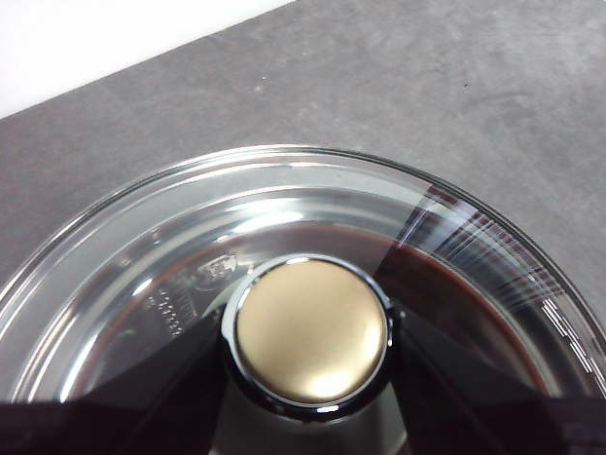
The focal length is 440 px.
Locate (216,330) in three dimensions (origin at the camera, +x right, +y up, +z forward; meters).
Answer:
(-0.023, -0.027, 0.116)

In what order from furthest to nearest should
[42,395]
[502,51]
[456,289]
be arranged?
[502,51] > [456,289] > [42,395]

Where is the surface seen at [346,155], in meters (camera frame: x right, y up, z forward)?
(0.021, 0.034, 0.207)

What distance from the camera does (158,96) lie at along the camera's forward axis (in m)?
0.526

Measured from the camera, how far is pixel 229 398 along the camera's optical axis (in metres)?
0.117

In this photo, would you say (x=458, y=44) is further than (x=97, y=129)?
Yes

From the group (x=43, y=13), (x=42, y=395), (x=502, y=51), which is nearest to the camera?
(x=42, y=395)

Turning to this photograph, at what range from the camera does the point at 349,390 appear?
0.105 m

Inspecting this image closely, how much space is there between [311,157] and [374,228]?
0.045 meters

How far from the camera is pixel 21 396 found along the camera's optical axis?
0.151m

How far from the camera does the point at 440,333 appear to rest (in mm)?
107

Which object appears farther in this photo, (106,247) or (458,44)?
(458,44)

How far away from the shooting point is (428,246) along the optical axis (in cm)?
18.6

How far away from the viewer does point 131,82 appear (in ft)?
1.777

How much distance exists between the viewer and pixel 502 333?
16.9 cm

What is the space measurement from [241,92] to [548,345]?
1.494 feet

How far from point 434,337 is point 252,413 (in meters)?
0.052

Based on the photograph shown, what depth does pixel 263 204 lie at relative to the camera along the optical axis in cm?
19.7

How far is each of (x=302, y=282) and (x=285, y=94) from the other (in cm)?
44.9

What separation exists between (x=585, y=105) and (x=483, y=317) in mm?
484

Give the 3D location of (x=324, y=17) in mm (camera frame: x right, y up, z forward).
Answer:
(31, 309, 651)

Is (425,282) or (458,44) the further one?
(458,44)

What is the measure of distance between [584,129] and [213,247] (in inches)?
19.45
